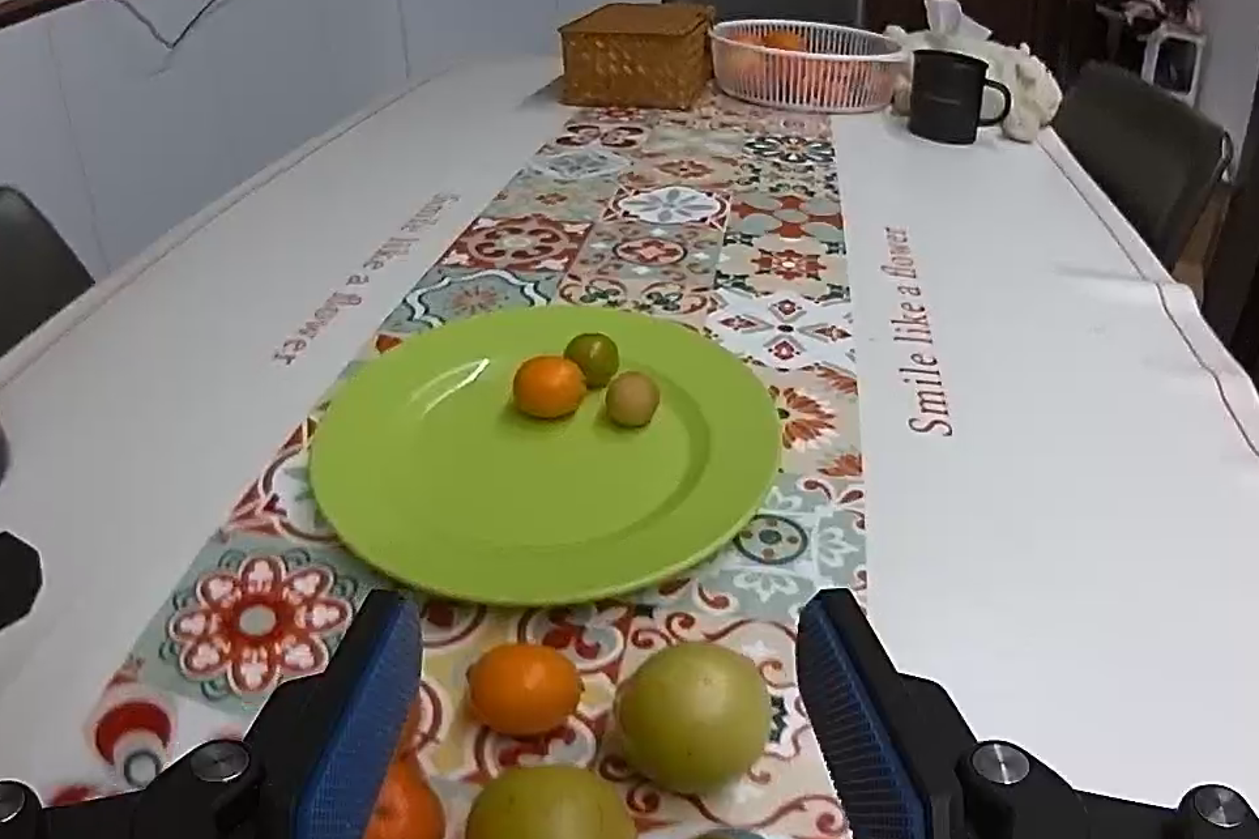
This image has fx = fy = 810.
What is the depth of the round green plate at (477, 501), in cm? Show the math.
True size ≈ 21.2 cm
Edges: (310, 475), (779, 436)
Size in the image = sqrt((779 - 310)^2 + (475 - 436)^2) = 471 px
Distance = focal length * true size / size in the image = 810 * 21.2 / 471 = 36.5 cm
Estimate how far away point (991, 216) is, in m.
0.639
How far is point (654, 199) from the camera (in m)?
0.657
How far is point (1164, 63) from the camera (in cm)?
156.8
